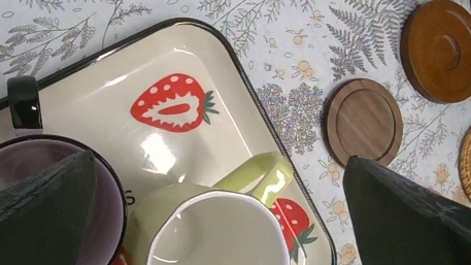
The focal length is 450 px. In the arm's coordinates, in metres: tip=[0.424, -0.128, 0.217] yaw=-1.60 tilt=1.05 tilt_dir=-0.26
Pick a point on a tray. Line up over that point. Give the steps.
Tray: at (156, 157)
Spot straight below the gripper: (124, 170)
Error right in the picture: about 0.025 m
Error up in the picture: about 0.011 m
Picture right, in the arm's axes = (cos(yaw), sin(yaw)) = (cos(-1.60), sin(-1.60)) = (-0.029, -1.000)
Picture up, in the arm's axes = (-sin(yaw), cos(yaw)) = (1.000, -0.029)
Move = error right * picture right + error up * picture up = 0.025 * (-0.029, -1.000) + 0.011 * (1.000, -0.029) = (0.010, -0.025) m
Target = tip + move = (0.424, -0.128) + (0.010, -0.025) = (0.434, -0.153) m
Length of the move = sqrt(0.010^2 + (-0.025)^2) = 0.027 m
Lined up before moving (within 0.02 m)? 0.027 >= 0.02, so no
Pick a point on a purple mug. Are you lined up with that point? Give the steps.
Purple mug: at (20, 157)
Spot straight below the gripper: (124, 170)
Error right in the picture: about -0.067 m
Error up in the picture: about 0.006 m
Picture right, in the arm's axes = (cos(yaw), sin(yaw)) = (cos(-1.60), sin(-1.60)) = (-0.029, -1.000)
Picture up, in the arm's axes = (-sin(yaw), cos(yaw)) = (1.000, -0.029)
Move = error right * picture right + error up * picture up = -0.067 * (-0.029, -1.000) + 0.006 * (1.000, -0.029) = (0.008, 0.067) m
Target = tip + move = (0.424, -0.128) + (0.008, 0.067) = (0.432, -0.061) m
Length of the move = sqrt(0.008^2 + 0.067^2) = 0.067 m
Lined up (within 0.02 m)? 0.067 >= 0.02, so no
